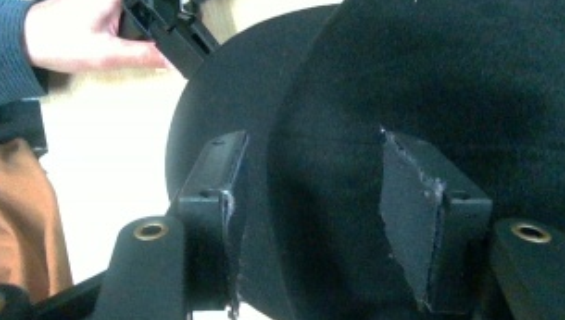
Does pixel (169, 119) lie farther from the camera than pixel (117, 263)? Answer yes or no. Yes
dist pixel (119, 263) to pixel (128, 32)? 0.293 m
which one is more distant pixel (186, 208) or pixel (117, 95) Pixel (117, 95)
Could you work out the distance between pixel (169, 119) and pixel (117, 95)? 0.056 m
